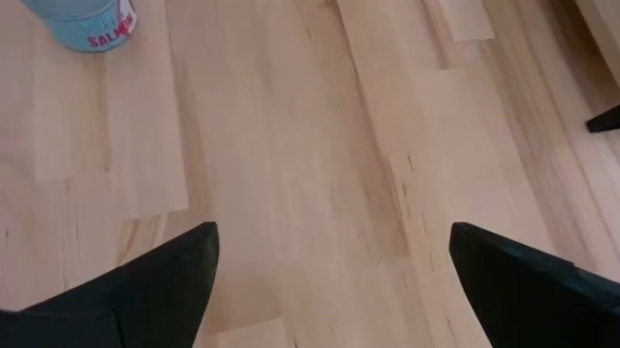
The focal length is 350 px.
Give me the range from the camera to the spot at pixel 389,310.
8.9 in

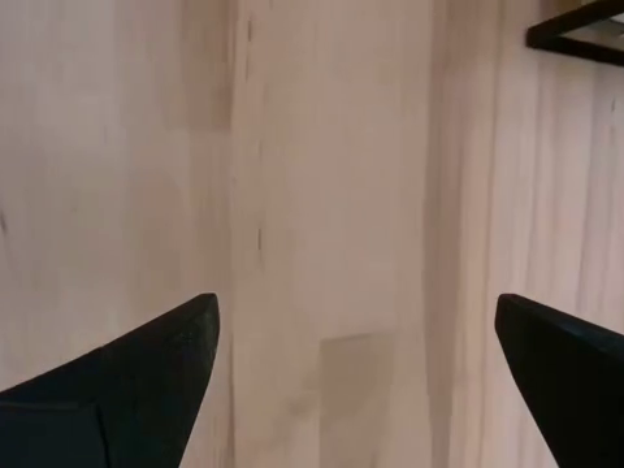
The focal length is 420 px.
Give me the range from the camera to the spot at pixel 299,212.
8.2 in

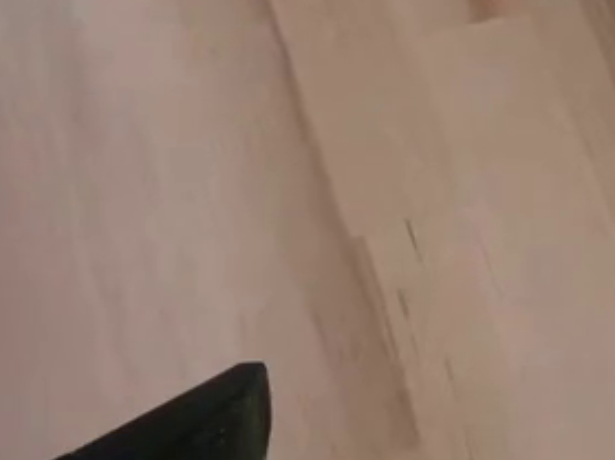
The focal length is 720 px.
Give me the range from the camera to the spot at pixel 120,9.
10.6 in

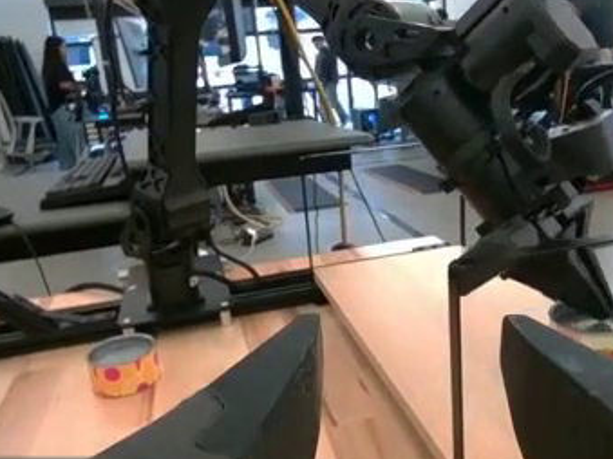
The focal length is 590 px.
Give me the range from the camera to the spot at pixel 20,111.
193.9 in

